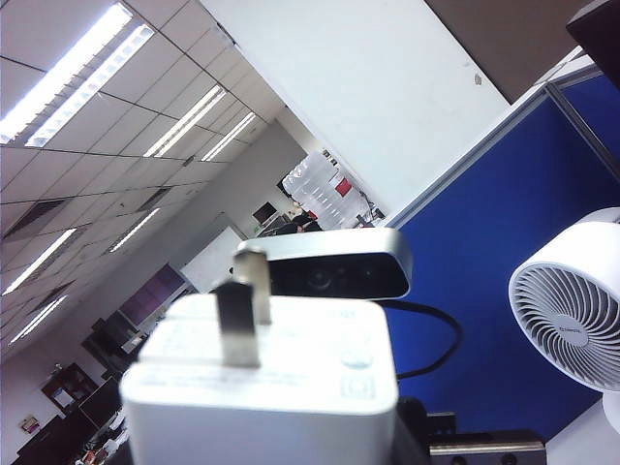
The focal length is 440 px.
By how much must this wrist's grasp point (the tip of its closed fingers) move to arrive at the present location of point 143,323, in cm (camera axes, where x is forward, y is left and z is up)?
(559.6, 220.0, -114.7)

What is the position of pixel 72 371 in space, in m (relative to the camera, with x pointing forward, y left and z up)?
(5.606, 3.081, -1.778)

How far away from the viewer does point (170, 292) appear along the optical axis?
5.697 meters

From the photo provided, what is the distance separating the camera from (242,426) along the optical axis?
0.218 feet

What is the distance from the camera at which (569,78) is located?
60.3 centimetres

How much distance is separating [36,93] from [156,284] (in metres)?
3.317

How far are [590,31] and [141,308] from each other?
603.6cm

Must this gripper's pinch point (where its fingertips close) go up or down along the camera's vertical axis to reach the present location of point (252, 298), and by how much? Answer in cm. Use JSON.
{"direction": "up", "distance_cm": 2.6}

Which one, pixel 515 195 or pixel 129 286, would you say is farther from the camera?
pixel 129 286

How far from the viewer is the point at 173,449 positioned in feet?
0.229

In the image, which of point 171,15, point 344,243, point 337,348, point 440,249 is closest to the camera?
point 337,348

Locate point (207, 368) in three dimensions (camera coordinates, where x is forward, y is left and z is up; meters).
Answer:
(0.073, 0.018, -0.023)

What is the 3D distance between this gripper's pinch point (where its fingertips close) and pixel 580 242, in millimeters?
521

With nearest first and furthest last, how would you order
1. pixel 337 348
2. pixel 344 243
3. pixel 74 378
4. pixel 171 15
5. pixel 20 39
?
1. pixel 337 348
2. pixel 344 243
3. pixel 20 39
4. pixel 171 15
5. pixel 74 378

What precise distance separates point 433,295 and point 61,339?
6.520m

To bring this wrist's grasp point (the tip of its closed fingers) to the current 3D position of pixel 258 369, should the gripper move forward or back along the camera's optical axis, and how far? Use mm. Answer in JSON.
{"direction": "back", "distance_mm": 23}

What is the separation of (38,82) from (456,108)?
250.6 cm

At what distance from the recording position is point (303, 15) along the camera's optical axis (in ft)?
7.309

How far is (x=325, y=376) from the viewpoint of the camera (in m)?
0.071

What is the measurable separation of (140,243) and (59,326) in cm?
156.5

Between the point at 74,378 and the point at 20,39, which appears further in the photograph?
the point at 74,378

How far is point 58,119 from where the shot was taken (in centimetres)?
318.6

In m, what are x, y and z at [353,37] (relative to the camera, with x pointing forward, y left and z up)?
(2.227, -0.189, 0.976)

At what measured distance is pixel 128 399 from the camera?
2.66 inches

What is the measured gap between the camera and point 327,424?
0.065 metres

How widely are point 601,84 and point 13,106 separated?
316.8 cm
